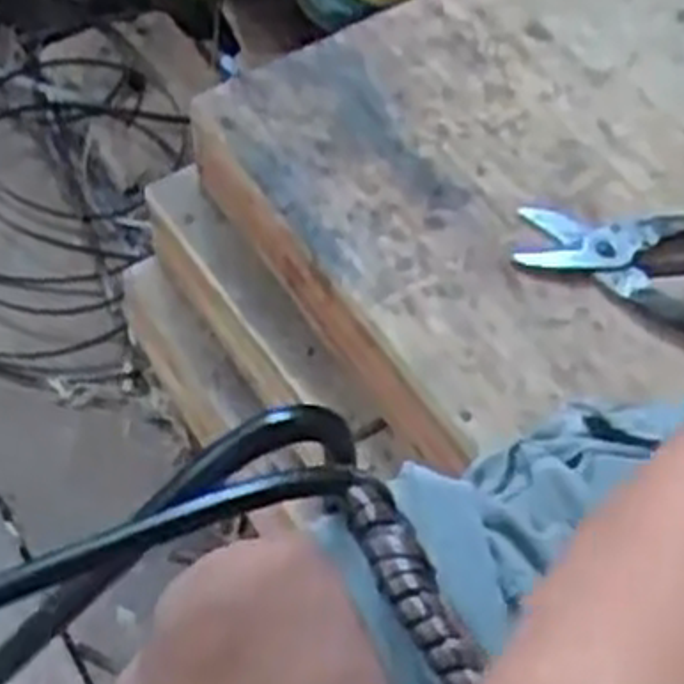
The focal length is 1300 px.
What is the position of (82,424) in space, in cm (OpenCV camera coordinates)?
(-19.4, 6.2, 96.6)

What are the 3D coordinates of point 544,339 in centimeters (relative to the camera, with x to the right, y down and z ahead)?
(9.8, -0.2, 63.8)

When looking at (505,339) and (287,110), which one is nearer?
(505,339)

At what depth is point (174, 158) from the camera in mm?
1096

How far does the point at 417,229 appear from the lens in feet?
2.208

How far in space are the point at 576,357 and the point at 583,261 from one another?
0.171 ft

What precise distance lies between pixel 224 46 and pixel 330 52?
0.612m

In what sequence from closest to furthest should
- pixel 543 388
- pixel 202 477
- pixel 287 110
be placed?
pixel 202 477, pixel 543 388, pixel 287 110

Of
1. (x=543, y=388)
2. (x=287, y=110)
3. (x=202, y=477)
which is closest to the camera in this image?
(x=202, y=477)

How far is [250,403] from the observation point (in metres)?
0.749

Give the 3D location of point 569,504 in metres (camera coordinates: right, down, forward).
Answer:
(0.080, 0.057, 0.472)

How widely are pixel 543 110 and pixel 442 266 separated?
0.428ft

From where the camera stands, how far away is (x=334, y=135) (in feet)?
2.287

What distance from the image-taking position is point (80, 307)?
102.4 centimetres

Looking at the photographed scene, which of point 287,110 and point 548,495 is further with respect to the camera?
point 287,110

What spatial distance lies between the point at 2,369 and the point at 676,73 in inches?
21.26

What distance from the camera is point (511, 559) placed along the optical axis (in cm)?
46.6

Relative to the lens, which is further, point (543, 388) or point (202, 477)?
point (543, 388)

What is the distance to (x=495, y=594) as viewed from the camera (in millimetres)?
461

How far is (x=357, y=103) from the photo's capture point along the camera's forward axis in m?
0.710

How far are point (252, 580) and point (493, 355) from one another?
21.8 centimetres

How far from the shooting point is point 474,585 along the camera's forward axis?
46.5 centimetres

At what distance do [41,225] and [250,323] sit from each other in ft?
1.320
